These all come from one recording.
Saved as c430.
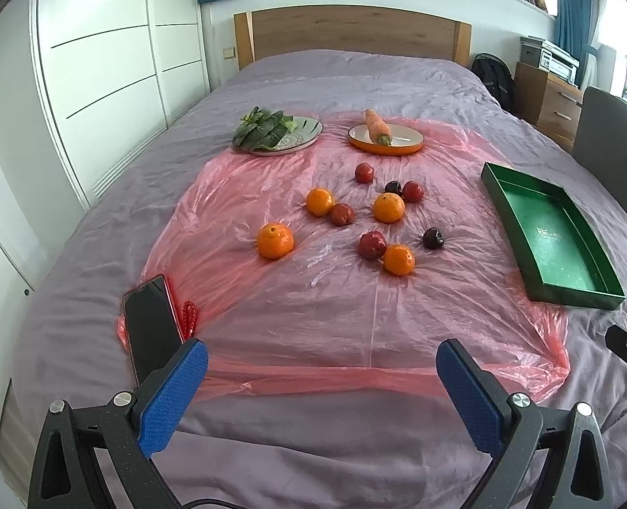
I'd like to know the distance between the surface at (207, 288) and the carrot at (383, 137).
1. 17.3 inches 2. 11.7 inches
1. 17.3 inches

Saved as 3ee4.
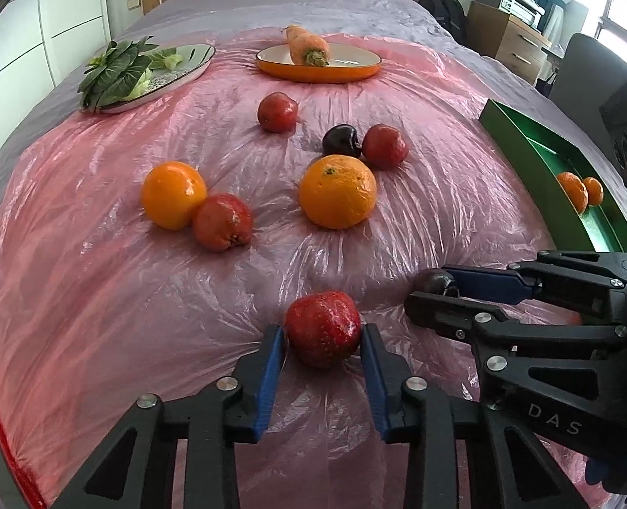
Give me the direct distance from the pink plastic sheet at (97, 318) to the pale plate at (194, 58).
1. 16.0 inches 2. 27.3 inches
1. 16.0 inches

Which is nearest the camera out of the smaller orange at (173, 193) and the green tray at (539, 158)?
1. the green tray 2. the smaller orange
2. the smaller orange

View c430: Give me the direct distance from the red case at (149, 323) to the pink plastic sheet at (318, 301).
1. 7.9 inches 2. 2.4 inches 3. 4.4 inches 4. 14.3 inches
1. 7.9 inches

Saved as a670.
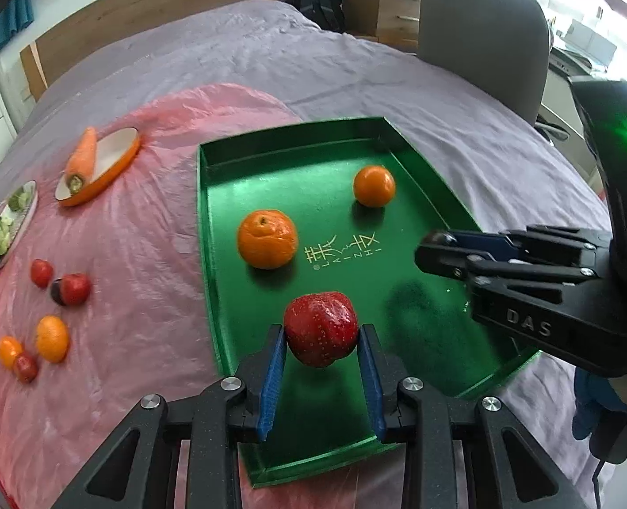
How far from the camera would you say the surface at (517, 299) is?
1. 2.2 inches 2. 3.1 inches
2. 3.1 inches

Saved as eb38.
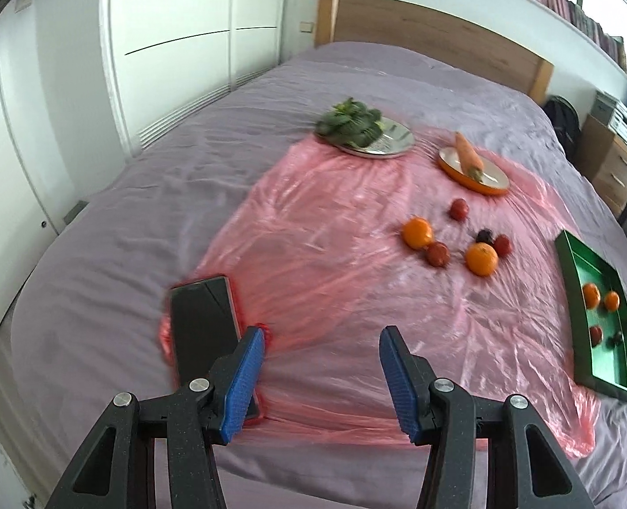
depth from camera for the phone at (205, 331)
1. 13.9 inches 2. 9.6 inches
2. 9.6 inches

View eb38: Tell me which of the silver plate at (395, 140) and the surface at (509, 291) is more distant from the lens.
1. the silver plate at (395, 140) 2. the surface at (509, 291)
1. the silver plate at (395, 140)

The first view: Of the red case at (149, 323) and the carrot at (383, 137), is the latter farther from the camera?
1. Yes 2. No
1. Yes

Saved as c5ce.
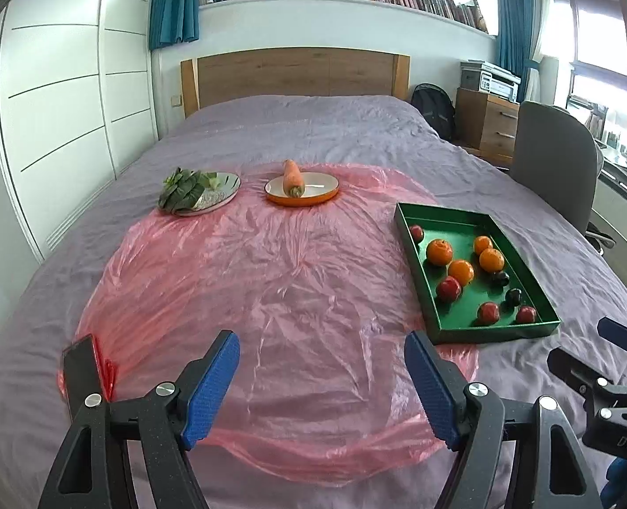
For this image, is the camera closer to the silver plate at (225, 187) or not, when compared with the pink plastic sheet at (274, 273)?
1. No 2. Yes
1. No

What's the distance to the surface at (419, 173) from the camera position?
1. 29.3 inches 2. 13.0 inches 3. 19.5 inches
1. 29.3 inches

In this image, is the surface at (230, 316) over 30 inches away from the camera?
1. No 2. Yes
1. No

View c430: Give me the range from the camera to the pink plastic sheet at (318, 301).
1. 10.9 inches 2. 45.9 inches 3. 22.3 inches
1. 10.9 inches

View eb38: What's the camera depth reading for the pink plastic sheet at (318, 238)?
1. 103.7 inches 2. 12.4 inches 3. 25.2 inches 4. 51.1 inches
2. 12.4 inches

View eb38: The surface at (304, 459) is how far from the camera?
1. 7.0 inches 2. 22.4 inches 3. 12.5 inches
1. 7.0 inches

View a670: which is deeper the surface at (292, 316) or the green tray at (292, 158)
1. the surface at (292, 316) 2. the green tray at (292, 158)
2. the green tray at (292, 158)

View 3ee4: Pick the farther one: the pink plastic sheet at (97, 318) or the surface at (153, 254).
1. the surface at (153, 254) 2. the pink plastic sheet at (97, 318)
1. the surface at (153, 254)

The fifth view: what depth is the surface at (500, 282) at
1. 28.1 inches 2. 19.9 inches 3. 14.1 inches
3. 14.1 inches

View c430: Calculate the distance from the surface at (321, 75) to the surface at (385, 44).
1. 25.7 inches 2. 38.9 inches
1. 25.7 inches

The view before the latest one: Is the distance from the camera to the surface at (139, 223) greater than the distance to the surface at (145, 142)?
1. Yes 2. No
2. No

